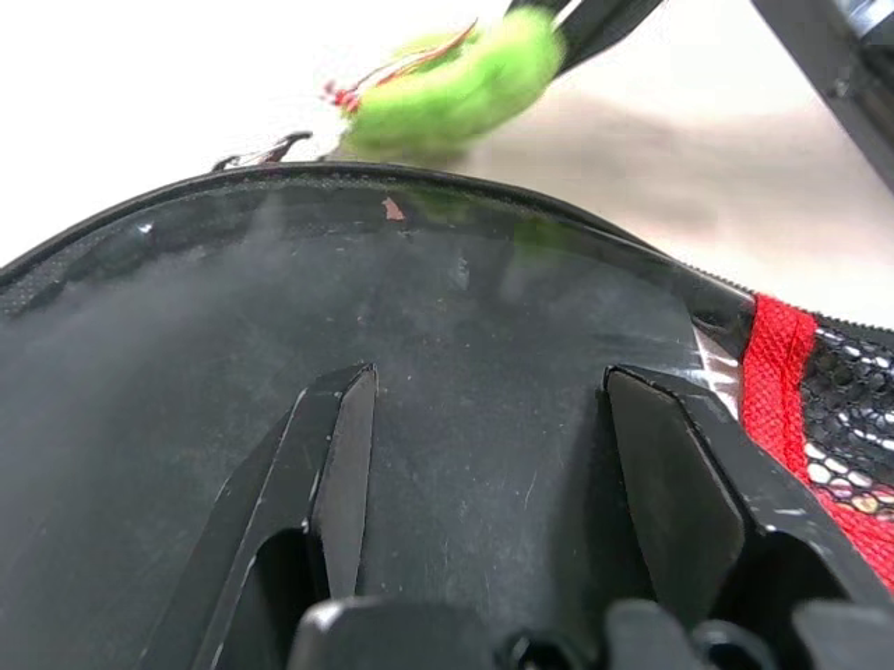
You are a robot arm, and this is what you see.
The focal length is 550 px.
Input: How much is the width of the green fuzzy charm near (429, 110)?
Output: 23 mm
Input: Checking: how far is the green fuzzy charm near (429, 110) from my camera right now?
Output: 146 mm
